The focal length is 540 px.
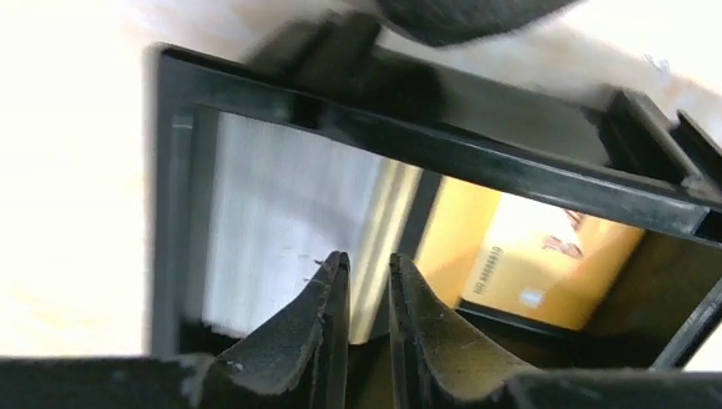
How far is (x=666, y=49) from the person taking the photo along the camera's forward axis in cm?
16.4

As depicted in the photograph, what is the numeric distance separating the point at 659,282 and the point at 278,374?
0.502 feet

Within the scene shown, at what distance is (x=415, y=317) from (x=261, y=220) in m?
0.070

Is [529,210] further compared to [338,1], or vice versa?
[529,210]

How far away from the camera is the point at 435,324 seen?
0.095 meters

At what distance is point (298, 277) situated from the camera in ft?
0.540

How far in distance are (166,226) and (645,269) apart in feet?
0.522

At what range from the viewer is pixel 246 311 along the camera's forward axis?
0.573 ft

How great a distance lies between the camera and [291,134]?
0.134 metres

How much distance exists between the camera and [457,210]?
0.185 meters

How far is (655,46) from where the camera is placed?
0.539 feet

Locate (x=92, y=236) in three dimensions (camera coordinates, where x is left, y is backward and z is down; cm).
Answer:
(12.3, -24.7, 1.5)

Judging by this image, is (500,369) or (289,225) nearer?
(500,369)

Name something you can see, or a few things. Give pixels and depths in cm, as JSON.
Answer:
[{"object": "black box", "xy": [480, 157], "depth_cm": 11.0}, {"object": "yellow card", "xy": [543, 262], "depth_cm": 21.1}]

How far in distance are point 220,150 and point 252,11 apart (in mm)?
66

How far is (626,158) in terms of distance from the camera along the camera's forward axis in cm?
13.5

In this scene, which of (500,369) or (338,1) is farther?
(338,1)

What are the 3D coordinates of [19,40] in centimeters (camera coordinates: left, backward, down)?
(12.8, -20.0, -6.1)
